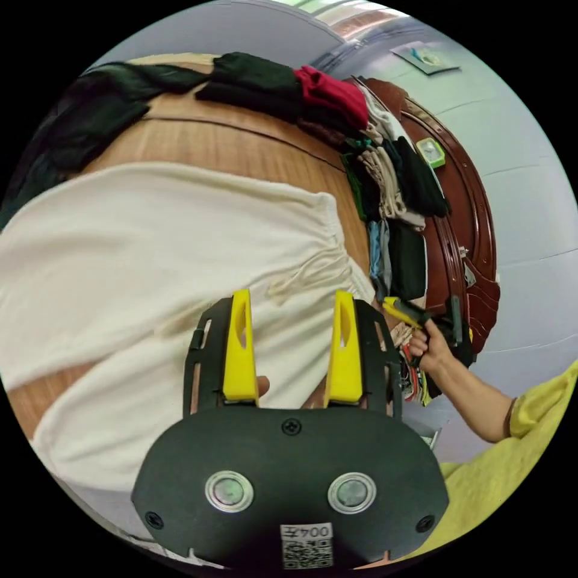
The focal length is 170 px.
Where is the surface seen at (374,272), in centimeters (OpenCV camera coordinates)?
(28.4, -7.7, 53.6)

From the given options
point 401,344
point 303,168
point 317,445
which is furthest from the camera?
point 401,344

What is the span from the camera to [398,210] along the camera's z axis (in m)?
0.482

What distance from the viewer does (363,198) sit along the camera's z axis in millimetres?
554

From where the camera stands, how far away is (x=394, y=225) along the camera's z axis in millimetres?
504

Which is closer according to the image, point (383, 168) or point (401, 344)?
point (383, 168)

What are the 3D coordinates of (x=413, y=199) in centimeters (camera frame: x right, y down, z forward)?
(43.0, -33.4, 44.3)

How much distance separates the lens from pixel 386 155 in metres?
0.422

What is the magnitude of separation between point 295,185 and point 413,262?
485 mm

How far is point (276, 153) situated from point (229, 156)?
0.471 ft

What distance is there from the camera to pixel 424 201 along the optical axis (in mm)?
430

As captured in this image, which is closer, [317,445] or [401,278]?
[317,445]

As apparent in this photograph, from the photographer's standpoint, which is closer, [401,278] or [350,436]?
[350,436]

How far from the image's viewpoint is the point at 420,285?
57.3 centimetres

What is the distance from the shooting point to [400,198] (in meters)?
0.457

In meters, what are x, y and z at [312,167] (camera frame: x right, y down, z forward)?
(0.065, -0.394, 0.436)

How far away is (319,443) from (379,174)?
0.714 m

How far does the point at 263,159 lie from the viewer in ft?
1.077

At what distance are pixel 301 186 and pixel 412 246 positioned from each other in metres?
0.452

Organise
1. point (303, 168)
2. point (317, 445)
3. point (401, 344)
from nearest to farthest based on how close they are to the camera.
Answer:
1. point (317, 445)
2. point (303, 168)
3. point (401, 344)

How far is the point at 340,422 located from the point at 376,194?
0.702 metres

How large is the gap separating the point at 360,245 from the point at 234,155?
46.7 centimetres

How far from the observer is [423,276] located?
1.914 feet
